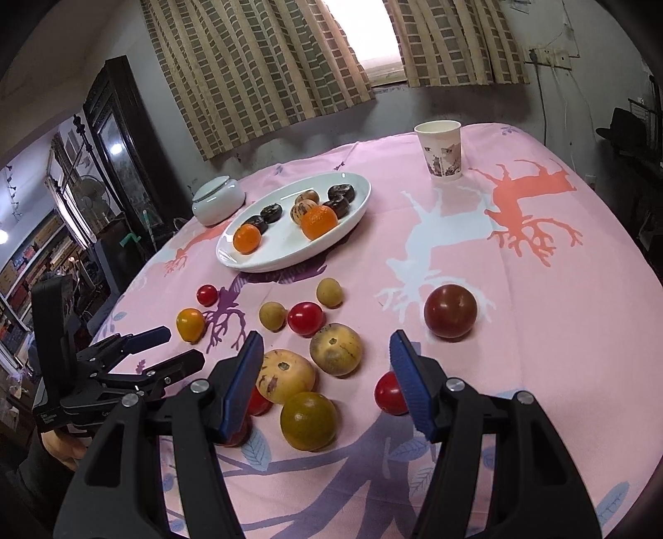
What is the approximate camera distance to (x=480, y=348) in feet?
0.516

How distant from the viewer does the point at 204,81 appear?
83.7 cm

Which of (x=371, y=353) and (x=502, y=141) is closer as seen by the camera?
(x=371, y=353)

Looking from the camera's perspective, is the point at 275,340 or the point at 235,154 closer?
the point at 275,340

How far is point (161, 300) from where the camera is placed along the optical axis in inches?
15.32

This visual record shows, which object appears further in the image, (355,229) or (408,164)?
(408,164)

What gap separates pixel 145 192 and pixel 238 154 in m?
0.700

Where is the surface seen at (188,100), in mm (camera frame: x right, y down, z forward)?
(-717, -874, 947)

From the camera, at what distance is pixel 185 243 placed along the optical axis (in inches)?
21.76

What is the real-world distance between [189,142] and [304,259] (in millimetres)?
1422

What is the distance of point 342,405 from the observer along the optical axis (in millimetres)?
168

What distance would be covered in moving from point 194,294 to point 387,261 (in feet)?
0.965

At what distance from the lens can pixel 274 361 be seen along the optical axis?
176mm

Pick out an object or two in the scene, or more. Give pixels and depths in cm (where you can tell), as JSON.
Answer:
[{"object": "dark cabinet", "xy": [111, 165]}, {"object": "dark red tomato", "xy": [450, 311], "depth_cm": 15.9}, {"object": "small red tomato", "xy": [387, 393], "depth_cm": 14.2}, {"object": "yellow-green tomato", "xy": [308, 420], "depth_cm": 13.7}]

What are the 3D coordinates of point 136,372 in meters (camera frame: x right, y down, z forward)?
(-0.276, 0.147, 0.269)

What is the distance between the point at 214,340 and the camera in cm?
26.8

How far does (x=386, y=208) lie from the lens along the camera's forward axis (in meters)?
0.343

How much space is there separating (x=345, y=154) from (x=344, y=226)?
357mm
